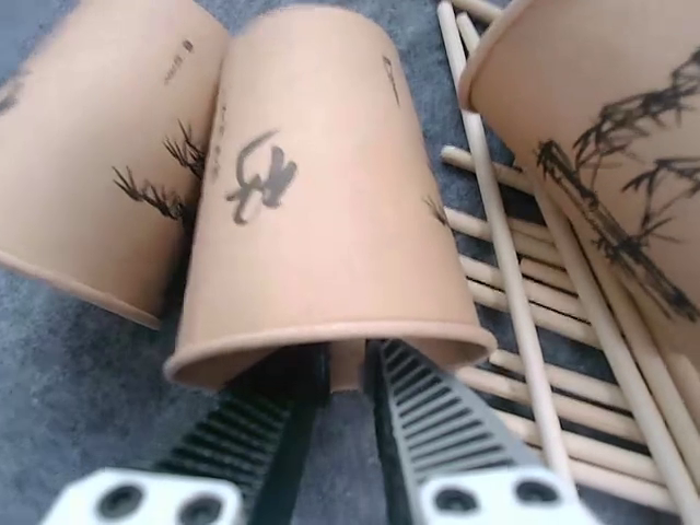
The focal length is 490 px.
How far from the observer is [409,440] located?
0.282 ft

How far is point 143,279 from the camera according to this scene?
0.127 m

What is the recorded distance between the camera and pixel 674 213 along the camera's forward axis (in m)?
0.094

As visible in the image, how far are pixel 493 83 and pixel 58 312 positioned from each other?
0.161 m

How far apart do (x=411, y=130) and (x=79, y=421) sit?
141mm

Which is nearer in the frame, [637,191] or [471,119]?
[637,191]

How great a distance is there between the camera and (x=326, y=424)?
14.7 cm

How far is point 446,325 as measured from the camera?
8.8cm

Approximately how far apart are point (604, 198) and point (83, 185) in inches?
4.54

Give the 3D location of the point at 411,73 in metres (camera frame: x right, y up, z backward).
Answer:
(0.021, 0.065, -0.171)

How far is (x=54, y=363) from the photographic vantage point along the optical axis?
0.559 ft

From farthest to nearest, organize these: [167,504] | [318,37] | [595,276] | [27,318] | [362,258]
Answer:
[27,318], [595,276], [318,37], [362,258], [167,504]

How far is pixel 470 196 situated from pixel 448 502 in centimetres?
10.4

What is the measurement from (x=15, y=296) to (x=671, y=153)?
20.5 cm

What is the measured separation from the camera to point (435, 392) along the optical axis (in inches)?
3.82

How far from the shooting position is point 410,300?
0.087 meters

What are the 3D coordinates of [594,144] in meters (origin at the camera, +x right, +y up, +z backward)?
(0.049, 0.024, -0.100)

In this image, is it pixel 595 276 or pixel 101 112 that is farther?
pixel 595 276

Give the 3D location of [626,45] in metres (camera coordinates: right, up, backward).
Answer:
(0.050, 0.039, -0.089)

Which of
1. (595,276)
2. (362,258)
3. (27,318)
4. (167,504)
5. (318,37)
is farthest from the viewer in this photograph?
(27,318)

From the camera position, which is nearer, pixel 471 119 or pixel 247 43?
pixel 247 43

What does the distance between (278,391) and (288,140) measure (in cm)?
5.2

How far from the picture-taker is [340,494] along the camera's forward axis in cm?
14.2
